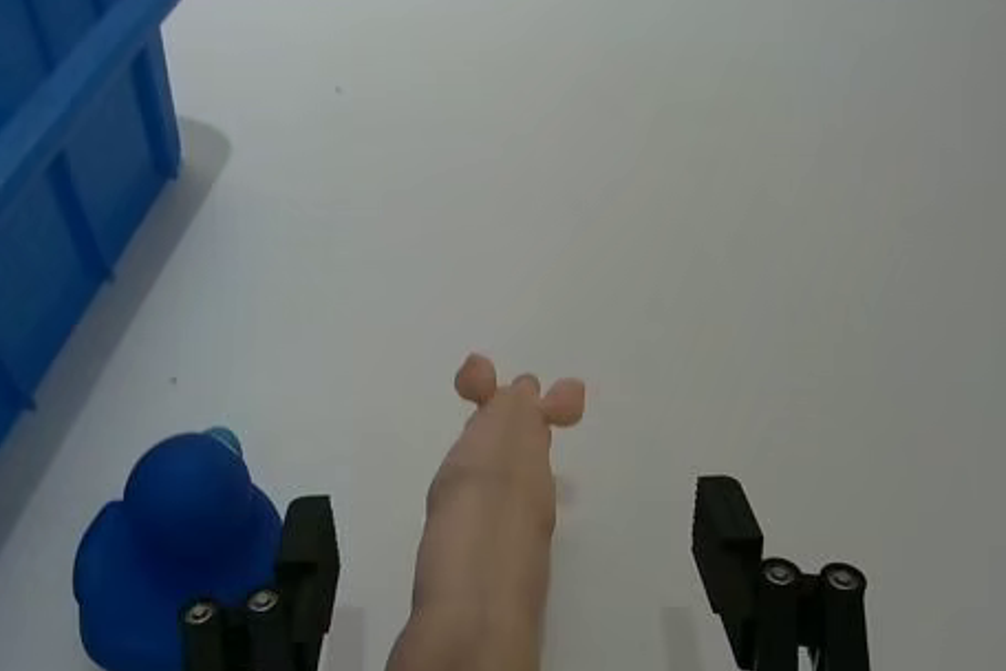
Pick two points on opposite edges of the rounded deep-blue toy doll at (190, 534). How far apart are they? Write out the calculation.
Real size: about 4.9 cm
Edge pixels: (85, 647), (248, 473)
Size in the image = sqrt((248 - 85)^2 + (647 - 473)^2) = 238 px
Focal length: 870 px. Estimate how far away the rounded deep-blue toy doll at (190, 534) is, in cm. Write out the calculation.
Distance = focal length * real size / size in the image = 870 * 4.9 / 238 = 17.9 cm
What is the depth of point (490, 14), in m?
0.378
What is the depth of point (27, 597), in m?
0.205
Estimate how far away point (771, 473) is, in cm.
25.3
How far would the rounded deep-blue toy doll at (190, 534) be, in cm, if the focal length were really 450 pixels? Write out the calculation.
Distance = focal length * real size / size in the image = 450 * 4.9 / 238 = 9.3 cm
